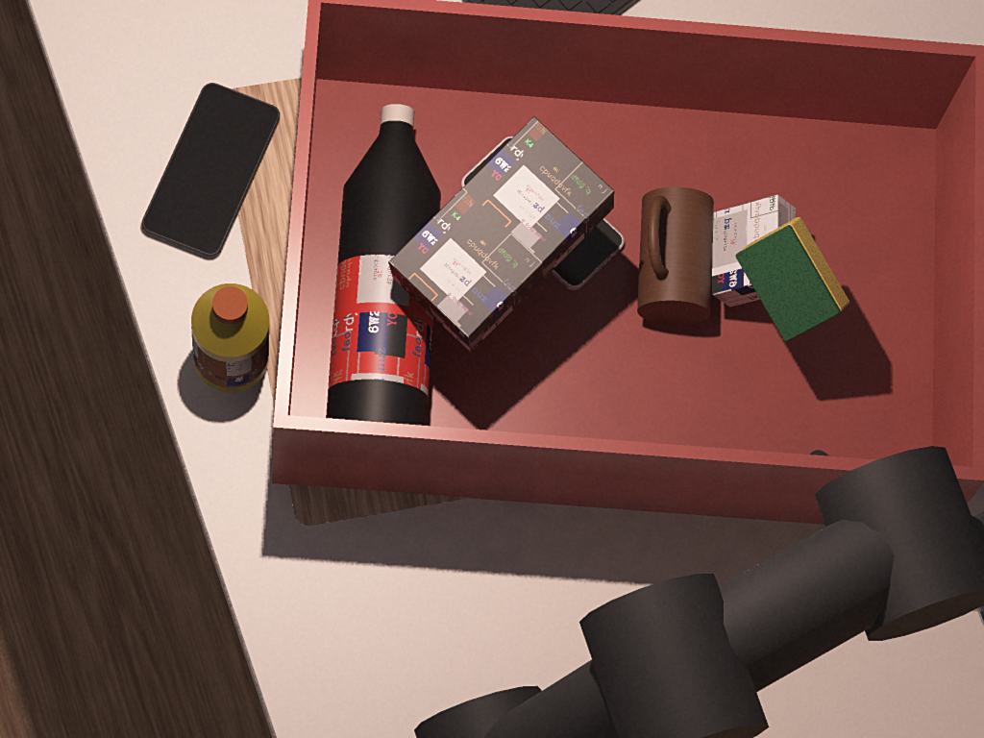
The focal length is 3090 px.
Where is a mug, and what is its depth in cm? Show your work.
Pixel: (676, 256)
Edges: (672, 324), (678, 188)
Size in the image = √((678 − 672)² + (324 − 188)²) = 136 px
True size ≈ 12.3 cm
Distance = focal length × true size / size in the image = 3090 × 12.3 / 136 = 279.5 cm
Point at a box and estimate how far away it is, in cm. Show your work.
Pixel: (502, 233)
Edges: (427, 309), (578, 157)
Size in the image = √((578 − 427)² + (309 − 157)²) = 214 px
True size ≈ 18.4 cm
Distance = focal length × true size / size in the image = 3090 × 18.4 / 214 = 265.7 cm
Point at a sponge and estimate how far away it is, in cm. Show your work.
Pixel: (792, 279)
Edges: (766, 234), (818, 324)
Size in the image = √((818 − 766)² + (324 − 234)²) = 104 px
True size ≈ 9.0 cm
Distance = focal length × true size / size in the image = 3090 × 9.0 / 104 = 267.4 cm
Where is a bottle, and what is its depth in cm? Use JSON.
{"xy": [367, 290], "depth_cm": 269.8}
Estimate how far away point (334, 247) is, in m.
2.799
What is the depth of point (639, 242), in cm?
282.2
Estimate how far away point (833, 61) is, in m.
2.747
